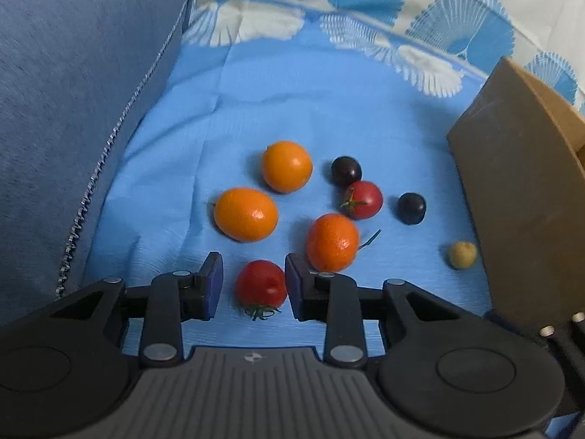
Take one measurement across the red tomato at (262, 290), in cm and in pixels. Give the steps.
Actual span ≈ 3.2 cm
Edges: (243, 268), (279, 308)
Apparent span = sqrt((279 - 243)^2 + (308 - 268)^2) = 54 px
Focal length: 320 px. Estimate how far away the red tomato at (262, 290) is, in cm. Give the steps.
Depth = focal length * actual span / apparent span = 320 * 3.2 / 54 = 19.0 cm
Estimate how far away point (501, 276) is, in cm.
22.7
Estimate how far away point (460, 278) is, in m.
0.233
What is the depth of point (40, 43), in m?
0.108
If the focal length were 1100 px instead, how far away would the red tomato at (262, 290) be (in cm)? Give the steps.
Depth = focal length * actual span / apparent span = 1100 * 3.2 / 54 = 65.2 cm
